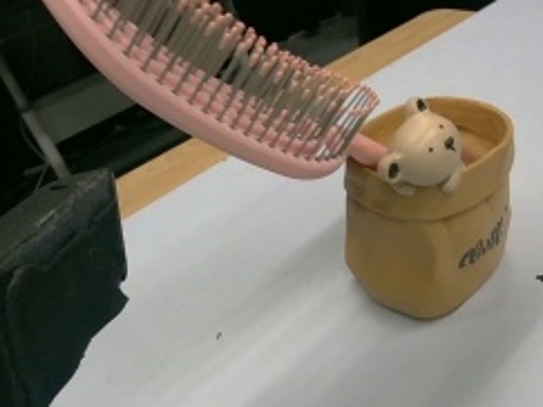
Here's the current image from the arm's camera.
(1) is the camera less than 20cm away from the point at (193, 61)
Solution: Yes.
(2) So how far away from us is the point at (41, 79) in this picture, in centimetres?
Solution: Approximately 151.5cm.
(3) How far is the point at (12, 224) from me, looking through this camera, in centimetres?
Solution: It's about 7.8cm away.
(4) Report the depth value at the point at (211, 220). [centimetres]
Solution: The point at (211, 220) sits about 33.8cm away.
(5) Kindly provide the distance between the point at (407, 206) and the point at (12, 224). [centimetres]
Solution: Somewhere around 15.0cm.
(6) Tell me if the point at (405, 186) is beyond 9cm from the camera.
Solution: Yes.
